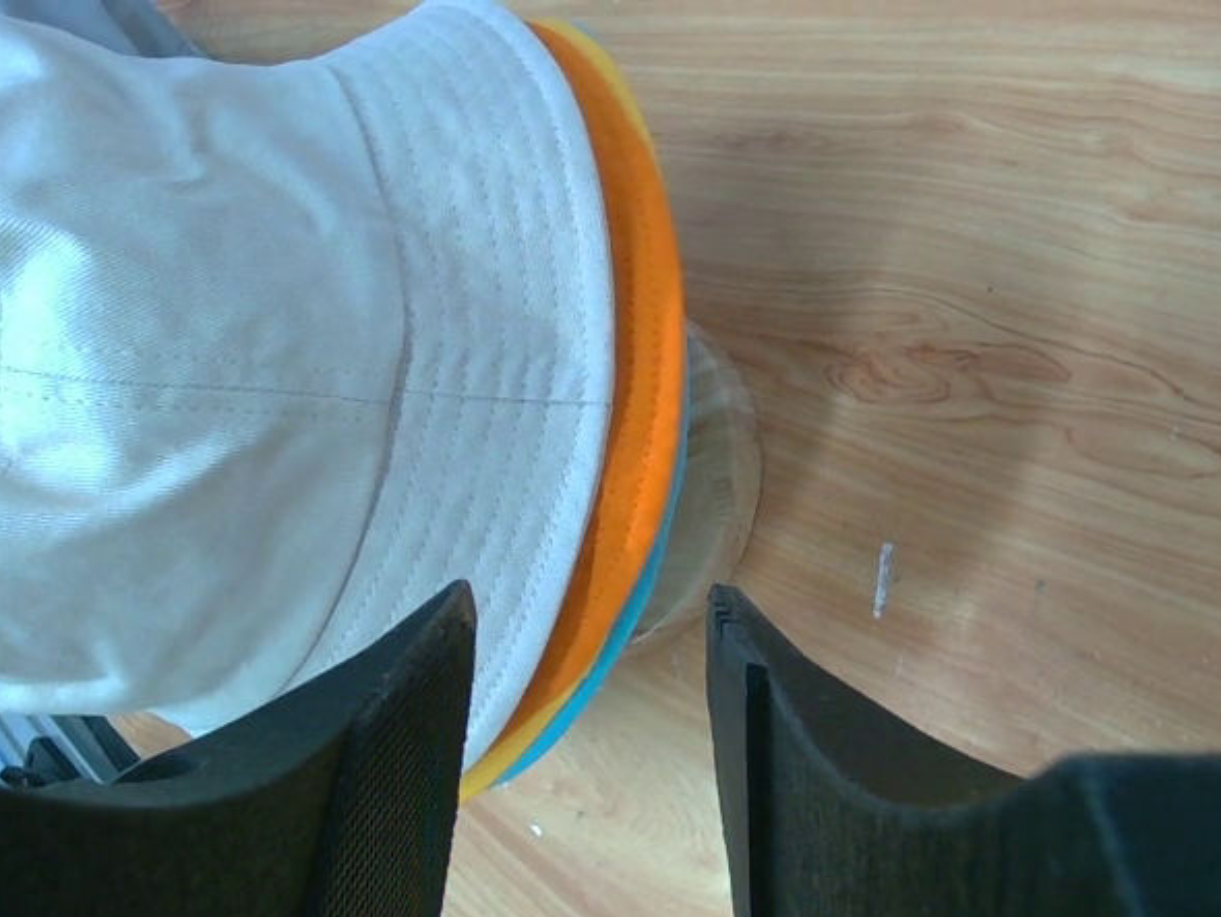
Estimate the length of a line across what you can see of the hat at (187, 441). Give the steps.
Physical size ≈ 15.5 cm
Endpoints: (187, 61), (187, 727)
Apparent size = 727 - 61 = 666 px
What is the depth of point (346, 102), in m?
0.20
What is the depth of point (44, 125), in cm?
16.1
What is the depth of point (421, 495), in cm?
20.0
